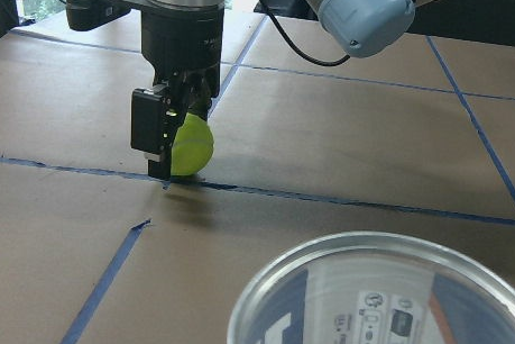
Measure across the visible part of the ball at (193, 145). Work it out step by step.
True span ≈ 6.3 cm
Endpoints: (183, 176), (202, 119)
Apparent span = √((202 − 183)² + (176 − 119)²) = 60 px
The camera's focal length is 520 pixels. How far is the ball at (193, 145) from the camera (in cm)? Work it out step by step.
Depth = focal length × true span ÷ apparent span = 520 × 6.3 ÷ 60 = 54.6 cm
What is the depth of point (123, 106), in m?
0.713
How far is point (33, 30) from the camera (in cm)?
94.4
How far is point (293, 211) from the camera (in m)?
0.537
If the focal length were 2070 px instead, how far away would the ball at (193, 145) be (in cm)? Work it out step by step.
Depth = focal length × true span ÷ apparent span = 2070 × 6.3 ÷ 60 = 217.3 cm
